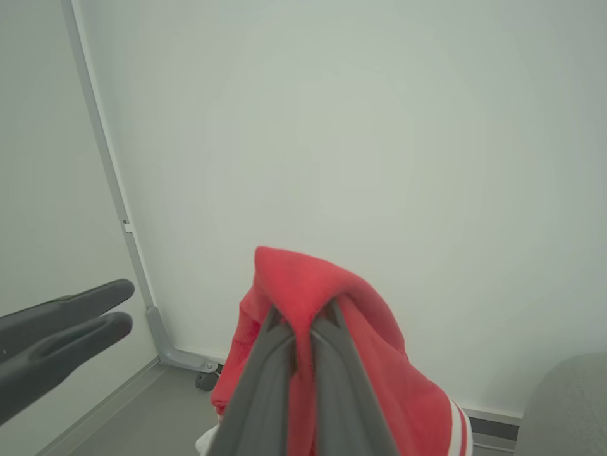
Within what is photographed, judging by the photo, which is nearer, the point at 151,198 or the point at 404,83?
the point at 404,83

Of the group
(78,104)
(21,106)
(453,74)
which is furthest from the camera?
(78,104)

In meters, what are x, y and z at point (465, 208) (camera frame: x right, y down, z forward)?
(0.287, -0.034, 0.560)

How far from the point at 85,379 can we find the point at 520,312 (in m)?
1.000

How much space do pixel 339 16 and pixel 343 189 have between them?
290 millimetres

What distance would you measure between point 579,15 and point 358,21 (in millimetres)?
310

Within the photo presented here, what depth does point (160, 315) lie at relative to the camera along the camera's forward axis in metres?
0.933

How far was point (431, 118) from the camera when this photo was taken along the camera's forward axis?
54.0 centimetres

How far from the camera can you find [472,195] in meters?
0.550

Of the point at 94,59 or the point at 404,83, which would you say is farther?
the point at 94,59

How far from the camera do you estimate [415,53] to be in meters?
0.520

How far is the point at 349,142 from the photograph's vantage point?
60.2 centimetres

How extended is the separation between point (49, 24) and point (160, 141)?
0.328 metres

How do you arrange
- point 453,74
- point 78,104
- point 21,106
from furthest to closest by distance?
point 78,104 → point 21,106 → point 453,74

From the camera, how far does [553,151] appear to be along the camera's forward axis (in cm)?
48.8

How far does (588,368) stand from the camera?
399 mm

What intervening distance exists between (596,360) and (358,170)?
0.466 meters

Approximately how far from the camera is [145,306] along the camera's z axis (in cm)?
91.1

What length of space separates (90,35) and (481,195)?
36.20 inches

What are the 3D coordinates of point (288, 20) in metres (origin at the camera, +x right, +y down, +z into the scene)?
(-0.028, -0.368, 0.577)

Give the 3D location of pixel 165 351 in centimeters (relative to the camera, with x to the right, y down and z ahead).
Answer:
(-43.6, 38.6, 93.9)

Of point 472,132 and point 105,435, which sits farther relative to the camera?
point 105,435

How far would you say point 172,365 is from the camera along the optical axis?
36.72 inches
